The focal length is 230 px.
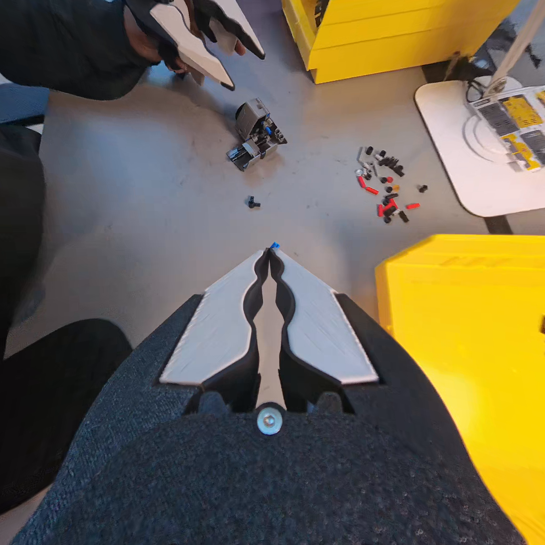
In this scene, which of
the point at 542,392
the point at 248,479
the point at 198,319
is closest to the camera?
the point at 248,479

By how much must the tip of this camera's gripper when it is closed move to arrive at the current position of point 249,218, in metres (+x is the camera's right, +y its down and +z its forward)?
(-0.029, -0.055, 0.142)

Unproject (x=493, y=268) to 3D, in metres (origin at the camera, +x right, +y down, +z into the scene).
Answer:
(0.216, -0.003, 0.224)

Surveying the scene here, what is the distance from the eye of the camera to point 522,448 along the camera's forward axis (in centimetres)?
22.6

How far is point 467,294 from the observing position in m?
0.265

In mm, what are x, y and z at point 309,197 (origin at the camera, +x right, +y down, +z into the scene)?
(49, -99, 303)

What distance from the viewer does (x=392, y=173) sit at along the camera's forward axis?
31.2cm

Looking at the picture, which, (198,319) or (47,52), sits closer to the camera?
(198,319)

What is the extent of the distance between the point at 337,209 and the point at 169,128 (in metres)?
0.267

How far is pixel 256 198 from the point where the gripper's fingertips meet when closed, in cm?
17.2

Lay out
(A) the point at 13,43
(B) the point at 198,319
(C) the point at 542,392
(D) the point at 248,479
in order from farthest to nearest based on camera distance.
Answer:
1. (A) the point at 13,43
2. (C) the point at 542,392
3. (B) the point at 198,319
4. (D) the point at 248,479

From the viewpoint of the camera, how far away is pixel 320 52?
0.307 meters

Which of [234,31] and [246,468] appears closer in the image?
[246,468]

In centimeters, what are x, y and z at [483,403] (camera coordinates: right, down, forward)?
(21.7, 13.5, 23.6)

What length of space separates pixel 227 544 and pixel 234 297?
6.7 cm

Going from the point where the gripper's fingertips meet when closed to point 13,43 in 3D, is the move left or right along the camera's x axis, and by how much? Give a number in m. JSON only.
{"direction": "left", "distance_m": 0.331}

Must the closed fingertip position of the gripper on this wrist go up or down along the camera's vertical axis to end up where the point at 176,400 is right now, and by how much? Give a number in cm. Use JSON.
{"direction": "down", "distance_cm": 4.7}

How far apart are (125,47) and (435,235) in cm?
43.8

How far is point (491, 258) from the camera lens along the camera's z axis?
20.4 centimetres

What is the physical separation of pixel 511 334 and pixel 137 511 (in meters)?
0.359

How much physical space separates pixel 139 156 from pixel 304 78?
0.278 metres

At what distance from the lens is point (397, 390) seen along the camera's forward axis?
0.062 meters

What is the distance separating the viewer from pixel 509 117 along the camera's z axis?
1.054 feet

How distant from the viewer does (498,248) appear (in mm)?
188

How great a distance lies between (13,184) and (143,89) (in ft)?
0.727

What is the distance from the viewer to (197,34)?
293 mm
